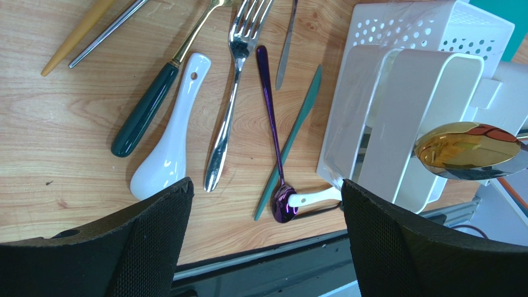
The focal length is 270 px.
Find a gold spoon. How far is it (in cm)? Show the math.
Position in the image: (465, 152)
Opposite edges: (470, 122), (470, 180)
Apparent span = 180 - 122 = 58 px
True span ~ 3.6 cm
Depth = focal length * true span / apparent span = 270 * 3.6 / 58 = 16.8 cm
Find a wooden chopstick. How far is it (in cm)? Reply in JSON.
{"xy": [78, 30], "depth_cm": 17.1}
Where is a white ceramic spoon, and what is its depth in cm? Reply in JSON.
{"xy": [170, 154], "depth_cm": 22.3}
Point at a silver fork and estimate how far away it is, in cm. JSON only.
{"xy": [232, 93], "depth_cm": 24.4}
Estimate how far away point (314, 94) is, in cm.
29.4
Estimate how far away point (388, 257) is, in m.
0.090
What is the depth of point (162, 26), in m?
0.197
